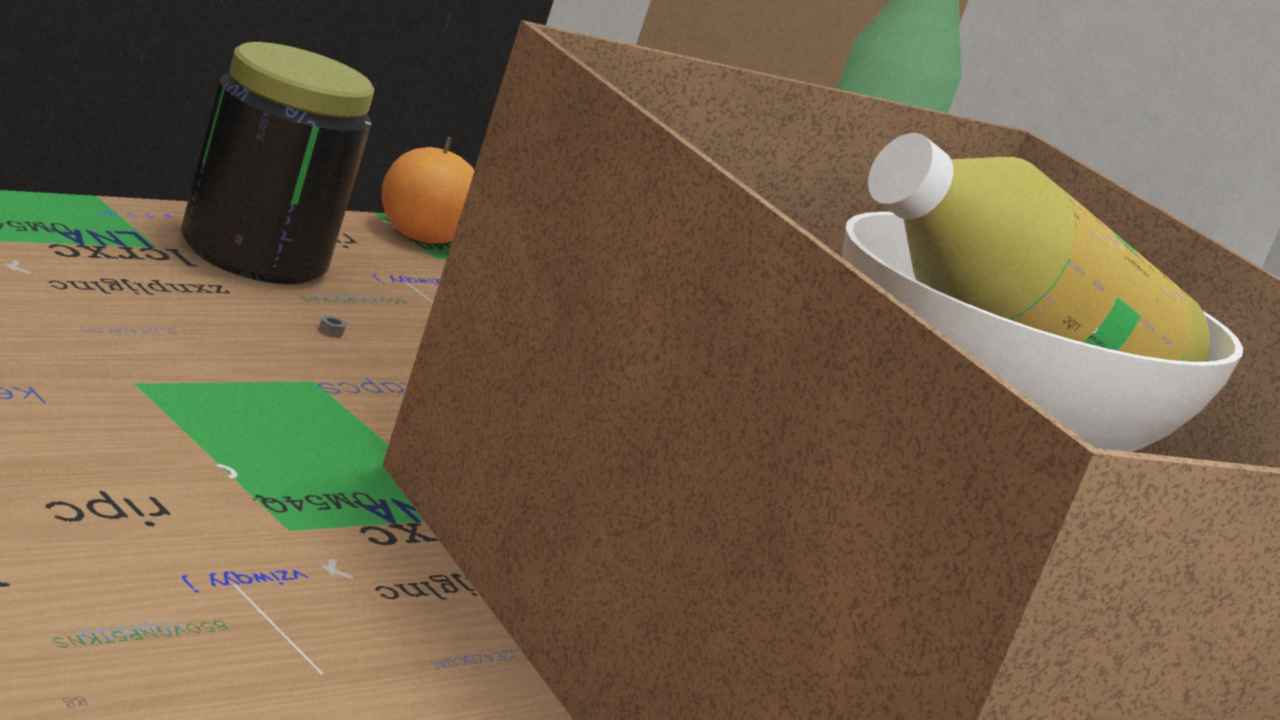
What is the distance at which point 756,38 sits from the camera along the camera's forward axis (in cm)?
254.2

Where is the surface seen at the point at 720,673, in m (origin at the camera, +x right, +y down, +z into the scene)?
(0.028, 0.111, 0.735)

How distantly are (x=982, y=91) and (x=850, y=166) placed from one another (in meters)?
4.471

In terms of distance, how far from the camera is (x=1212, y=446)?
941 millimetres

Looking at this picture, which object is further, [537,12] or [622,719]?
[537,12]

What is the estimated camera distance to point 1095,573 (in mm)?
619

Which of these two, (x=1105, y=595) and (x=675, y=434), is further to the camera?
(x=675, y=434)

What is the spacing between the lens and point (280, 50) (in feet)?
3.804

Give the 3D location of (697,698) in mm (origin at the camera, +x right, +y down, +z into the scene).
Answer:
(21, 121, 745)

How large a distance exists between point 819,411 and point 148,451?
0.345m

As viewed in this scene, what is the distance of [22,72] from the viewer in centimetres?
143.6

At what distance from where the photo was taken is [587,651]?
2.657 ft

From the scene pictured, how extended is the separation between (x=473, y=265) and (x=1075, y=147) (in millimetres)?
4890

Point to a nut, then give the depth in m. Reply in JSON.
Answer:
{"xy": [332, 326], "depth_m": 1.103}

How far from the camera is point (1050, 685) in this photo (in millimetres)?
632

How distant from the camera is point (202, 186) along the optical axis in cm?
114.0

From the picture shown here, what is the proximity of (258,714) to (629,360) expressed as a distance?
0.193 m
